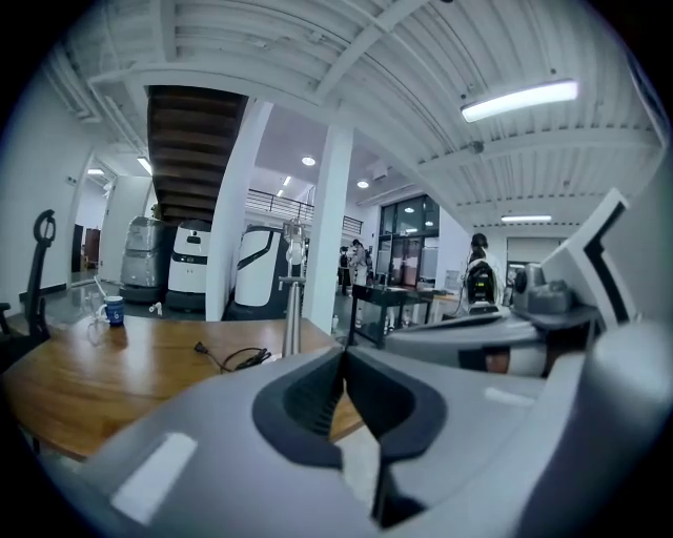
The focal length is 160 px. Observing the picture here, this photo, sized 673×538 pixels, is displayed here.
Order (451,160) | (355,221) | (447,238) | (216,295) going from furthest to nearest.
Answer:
(355,221) → (447,238) → (451,160) → (216,295)

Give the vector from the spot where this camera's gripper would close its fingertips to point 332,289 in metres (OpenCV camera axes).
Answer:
(-0.065, 0.112, 1.207)

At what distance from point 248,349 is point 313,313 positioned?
0.86m

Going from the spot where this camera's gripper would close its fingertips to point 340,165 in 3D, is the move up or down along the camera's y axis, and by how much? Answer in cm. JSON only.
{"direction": "up", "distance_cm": 99.4}

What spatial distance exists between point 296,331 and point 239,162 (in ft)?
4.66

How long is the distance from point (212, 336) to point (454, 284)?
5.60m

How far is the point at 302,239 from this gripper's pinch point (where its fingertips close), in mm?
298

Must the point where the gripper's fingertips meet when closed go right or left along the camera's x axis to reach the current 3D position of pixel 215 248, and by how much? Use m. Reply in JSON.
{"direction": "left", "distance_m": 0.940}

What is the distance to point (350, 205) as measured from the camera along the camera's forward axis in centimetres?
635.1

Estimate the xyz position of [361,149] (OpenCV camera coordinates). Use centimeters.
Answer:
(62.1, -346.7, 391.1)

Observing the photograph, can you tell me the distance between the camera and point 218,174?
5.343 feet

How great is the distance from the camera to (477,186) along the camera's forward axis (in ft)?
6.80

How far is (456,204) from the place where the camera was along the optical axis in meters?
2.91

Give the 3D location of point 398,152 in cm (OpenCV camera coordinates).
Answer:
(74.9, -150.5, 169.9)

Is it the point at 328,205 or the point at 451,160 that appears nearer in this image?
the point at 328,205

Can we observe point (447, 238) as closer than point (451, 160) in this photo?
No

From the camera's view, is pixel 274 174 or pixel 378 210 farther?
pixel 378 210

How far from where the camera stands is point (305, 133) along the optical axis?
330.8 cm

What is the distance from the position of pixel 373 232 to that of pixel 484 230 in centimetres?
414.8

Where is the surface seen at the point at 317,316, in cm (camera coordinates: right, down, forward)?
(-18.4, 38.5, 125.7)

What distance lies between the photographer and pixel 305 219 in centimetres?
592.7

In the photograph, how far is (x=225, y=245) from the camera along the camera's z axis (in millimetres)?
1236

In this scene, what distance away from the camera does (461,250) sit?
420.6cm

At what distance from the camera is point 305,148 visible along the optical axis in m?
3.91

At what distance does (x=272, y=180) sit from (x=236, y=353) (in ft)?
21.65

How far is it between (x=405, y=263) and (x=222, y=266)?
6.18m

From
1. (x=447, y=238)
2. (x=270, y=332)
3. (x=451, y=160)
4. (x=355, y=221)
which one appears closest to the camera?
(x=270, y=332)
